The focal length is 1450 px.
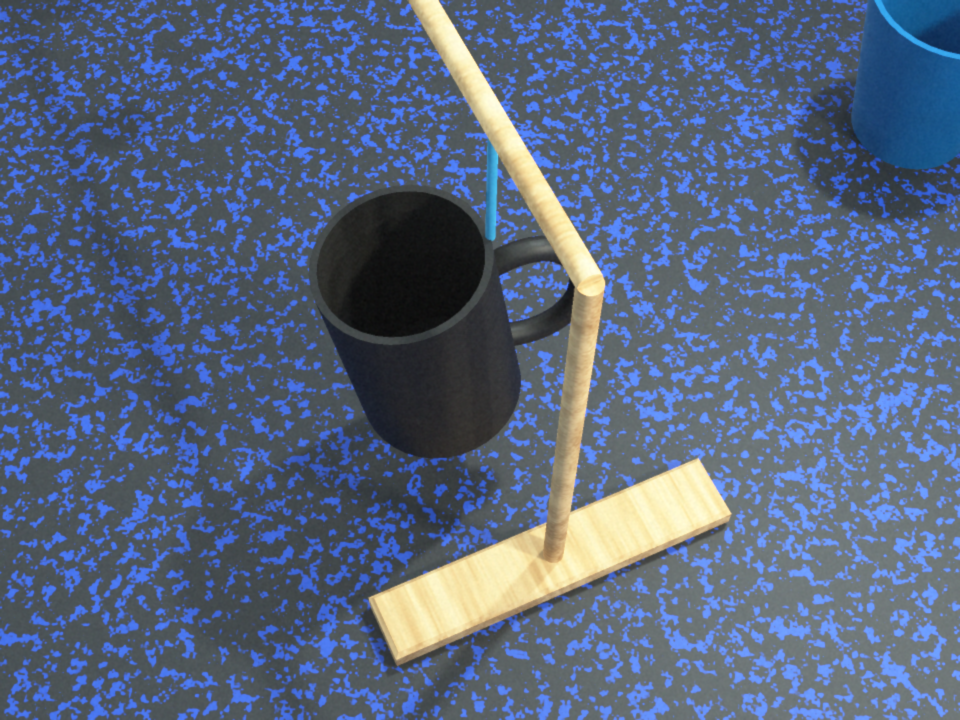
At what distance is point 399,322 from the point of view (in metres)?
0.624

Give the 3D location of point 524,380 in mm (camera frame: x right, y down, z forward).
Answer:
(21, 10, 683)

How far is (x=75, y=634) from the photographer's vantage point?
619mm

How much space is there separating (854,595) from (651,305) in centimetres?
16.8

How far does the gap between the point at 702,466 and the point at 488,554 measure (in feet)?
0.345

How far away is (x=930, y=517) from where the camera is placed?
650 millimetres

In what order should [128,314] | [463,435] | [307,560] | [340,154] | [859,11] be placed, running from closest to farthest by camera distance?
[463,435] → [307,560] → [128,314] → [340,154] → [859,11]

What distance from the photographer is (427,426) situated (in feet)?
1.886

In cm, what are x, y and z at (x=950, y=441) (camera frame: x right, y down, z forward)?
(21.7, 3.8, 66.9)

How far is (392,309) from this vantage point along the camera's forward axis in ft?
2.011

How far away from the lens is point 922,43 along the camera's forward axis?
2.177ft

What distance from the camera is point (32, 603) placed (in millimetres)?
626

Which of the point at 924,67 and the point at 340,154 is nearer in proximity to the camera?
the point at 924,67

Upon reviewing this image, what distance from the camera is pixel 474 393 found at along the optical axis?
22.20 inches

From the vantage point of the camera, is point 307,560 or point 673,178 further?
point 673,178

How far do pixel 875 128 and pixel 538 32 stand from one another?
0.188 metres

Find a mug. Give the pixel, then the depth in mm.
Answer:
[416, 287], 606 mm

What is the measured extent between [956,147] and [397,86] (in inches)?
11.42
